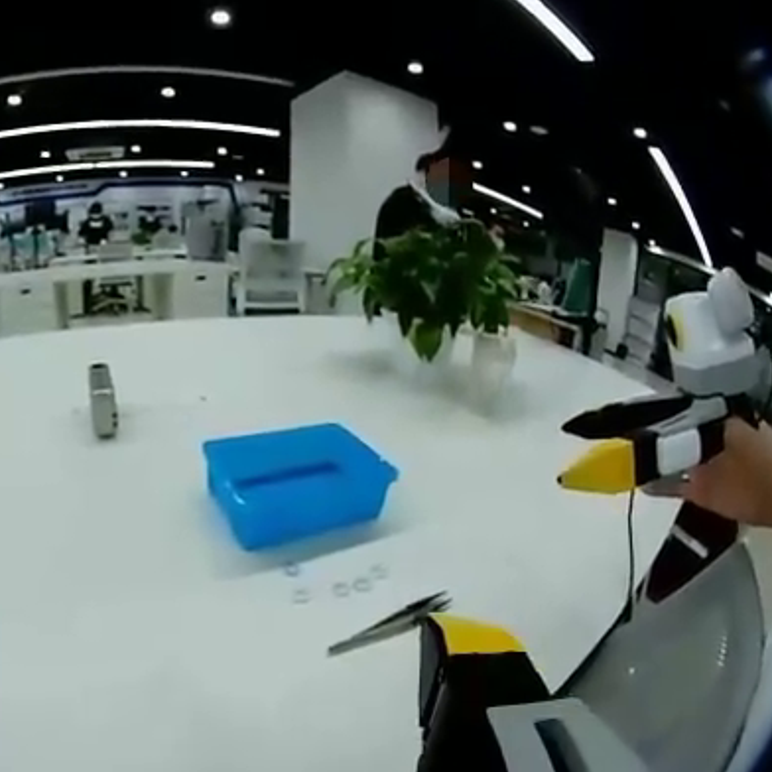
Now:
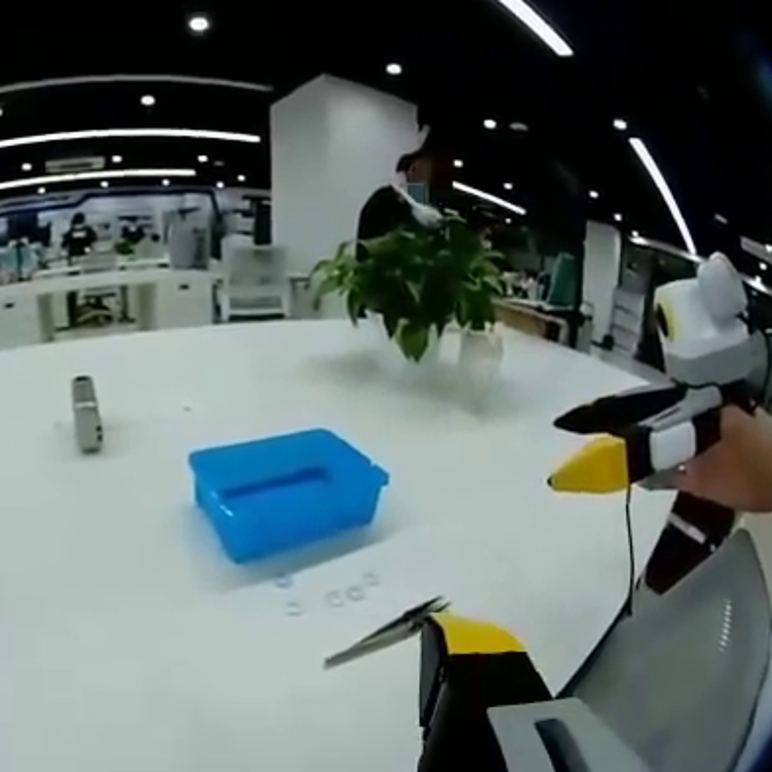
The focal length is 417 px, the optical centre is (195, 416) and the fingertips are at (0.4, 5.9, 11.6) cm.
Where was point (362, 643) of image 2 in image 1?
[366, 633]
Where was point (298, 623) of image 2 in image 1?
[305, 611]
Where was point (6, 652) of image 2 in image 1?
[14, 636]
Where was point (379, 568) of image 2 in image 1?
[386, 561]
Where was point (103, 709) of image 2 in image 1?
[109, 692]
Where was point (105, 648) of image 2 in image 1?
[114, 631]
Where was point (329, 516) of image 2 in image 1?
[339, 510]
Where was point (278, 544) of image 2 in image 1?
[289, 534]
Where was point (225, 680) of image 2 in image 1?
[232, 665]
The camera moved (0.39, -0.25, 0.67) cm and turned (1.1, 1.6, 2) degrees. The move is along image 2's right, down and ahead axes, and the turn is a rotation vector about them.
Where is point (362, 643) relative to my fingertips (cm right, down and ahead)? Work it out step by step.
Match in image 1: (366, 633)
Lens distortion: too large to triangulate
Depth by eye ≈ 25.4 cm
Right of the camera ≈ 12.2 cm
Down from the camera ≈ 16.5 cm
Offset = (right, down, depth) - fingertips = (12.2, 16.5, 25.4) - (0.4, 5.9, 11.6) = (11.8, 10.6, 13.8) cm
Between the fingers? no
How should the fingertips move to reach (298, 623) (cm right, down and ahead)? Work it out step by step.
Match in image 1: (305, 611)
Lens distortion: too large to triangulate
Depth by eye ≈ 27.8 cm
Right of the camera ≈ 7.7 cm
Down from the camera ≈ 15.4 cm
Offset = (right, down, depth) - fingertips = (7.7, 15.4, 27.8) - (0.4, 5.9, 11.6) = (7.3, 9.5, 16.2) cm
Between the fingers? no
